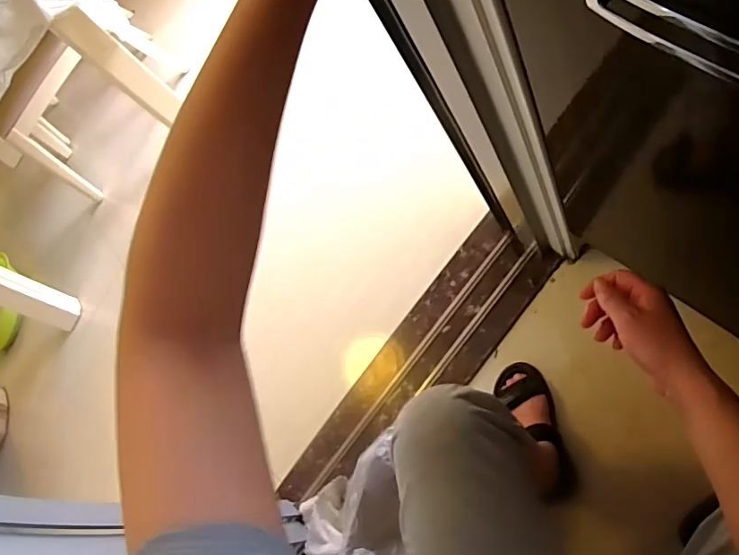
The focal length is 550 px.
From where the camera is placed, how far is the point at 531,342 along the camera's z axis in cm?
91.1

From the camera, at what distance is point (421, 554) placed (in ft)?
1.62

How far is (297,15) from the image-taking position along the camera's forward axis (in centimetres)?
27.5

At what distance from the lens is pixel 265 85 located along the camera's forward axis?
27.7 cm

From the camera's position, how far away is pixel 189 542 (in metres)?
0.19

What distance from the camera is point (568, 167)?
94.7cm

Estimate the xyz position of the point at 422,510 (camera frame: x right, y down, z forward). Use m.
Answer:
(0.042, 0.217, 0.481)

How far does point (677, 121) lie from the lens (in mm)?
900

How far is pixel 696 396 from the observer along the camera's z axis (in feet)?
1.11

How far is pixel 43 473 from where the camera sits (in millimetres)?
1598
